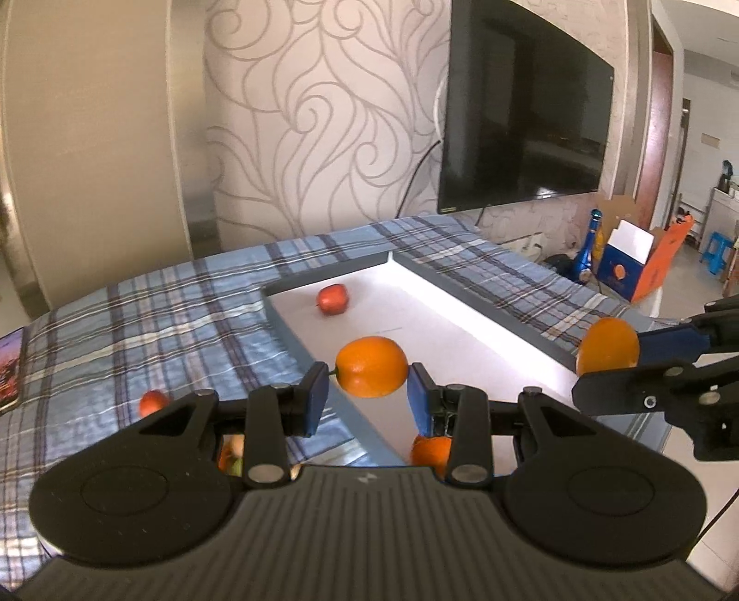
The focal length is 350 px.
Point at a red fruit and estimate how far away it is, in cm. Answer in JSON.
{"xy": [332, 299], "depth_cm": 35.8}
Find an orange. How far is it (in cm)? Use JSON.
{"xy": [370, 366], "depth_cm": 14.3}
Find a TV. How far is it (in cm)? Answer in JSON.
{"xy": [530, 95], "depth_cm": 70.2}
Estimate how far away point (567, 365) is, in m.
0.26
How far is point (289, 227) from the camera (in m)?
0.65
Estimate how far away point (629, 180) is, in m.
1.50
